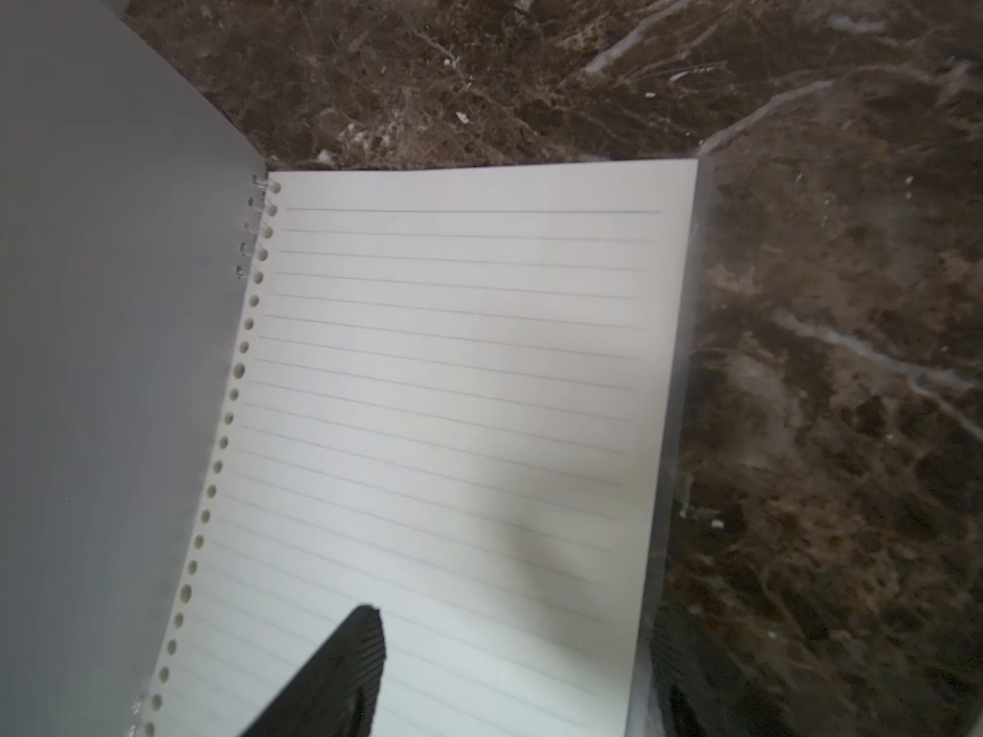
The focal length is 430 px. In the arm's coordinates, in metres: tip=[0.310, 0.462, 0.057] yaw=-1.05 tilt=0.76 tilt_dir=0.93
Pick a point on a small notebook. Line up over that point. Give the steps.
Small notebook: pixel (436, 457)
Going straight down, the gripper lands at: (563, 588)
Offset right in the picture ≈ -0.043 m
Offset up in the picture ≈ 0.037 m
Picture right, in the arm's axes = (cos(yaw), sin(yaw)) = (cos(-1.05), sin(-1.05)) = (0.498, -0.867)
Picture up, in the arm's axes = (-sin(yaw), cos(yaw)) = (0.867, 0.498)
Move = offset right × picture right + offset up × picture up = -0.043 × (0.498, -0.867) + 0.037 × (0.867, 0.498) = (0.011, 0.056) m
Target = tip + move = (0.310, 0.462) + (0.011, 0.056) = (0.321, 0.518) m
Length of the move = √(0.011² + 0.056²) = 0.057 m
Lined up to begin with (within 0.02 m)? 0.057 ≥ 0.02, so no
